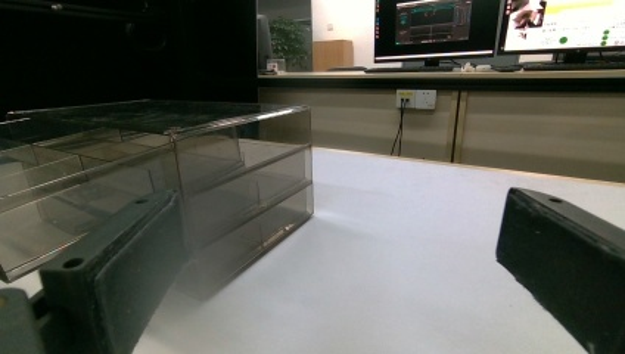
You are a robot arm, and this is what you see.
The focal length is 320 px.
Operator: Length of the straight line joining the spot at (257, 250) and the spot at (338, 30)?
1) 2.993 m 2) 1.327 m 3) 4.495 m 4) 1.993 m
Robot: 4)
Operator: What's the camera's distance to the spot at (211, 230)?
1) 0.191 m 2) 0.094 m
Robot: 1)
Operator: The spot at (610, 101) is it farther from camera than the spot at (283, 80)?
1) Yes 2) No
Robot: 2)
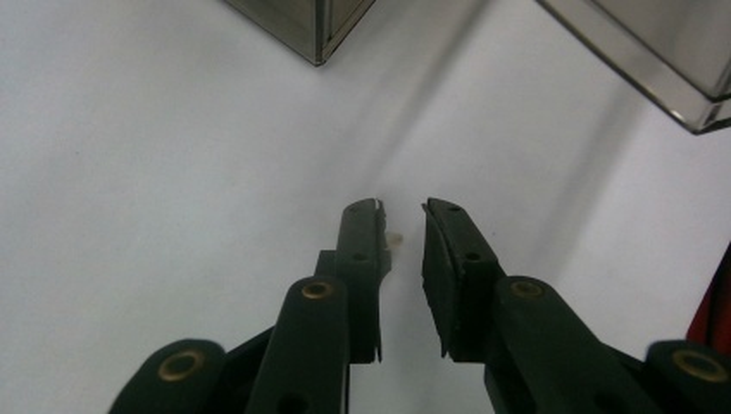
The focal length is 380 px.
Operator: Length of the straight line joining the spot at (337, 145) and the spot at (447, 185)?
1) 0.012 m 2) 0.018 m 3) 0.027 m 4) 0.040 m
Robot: 4)
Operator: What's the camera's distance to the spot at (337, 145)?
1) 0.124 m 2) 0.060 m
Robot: 1)
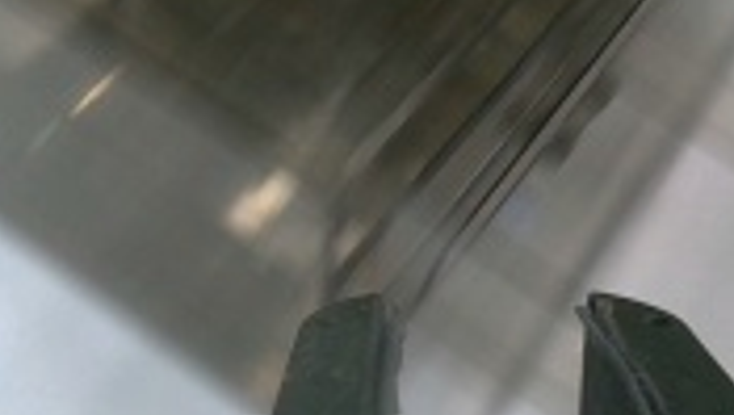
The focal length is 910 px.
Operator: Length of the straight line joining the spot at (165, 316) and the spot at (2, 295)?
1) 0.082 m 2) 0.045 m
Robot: 2)
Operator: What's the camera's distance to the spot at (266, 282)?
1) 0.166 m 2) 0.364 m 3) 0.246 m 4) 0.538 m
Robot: 1)
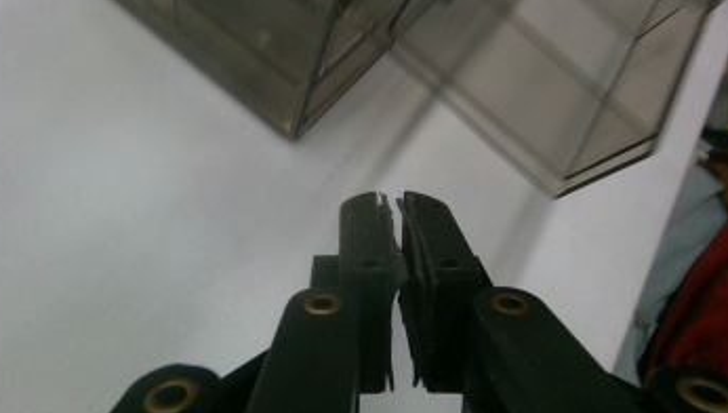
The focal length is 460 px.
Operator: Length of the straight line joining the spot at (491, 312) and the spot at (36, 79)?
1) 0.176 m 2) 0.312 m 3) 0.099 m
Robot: 1)
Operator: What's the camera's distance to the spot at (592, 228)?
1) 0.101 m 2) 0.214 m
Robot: 2)
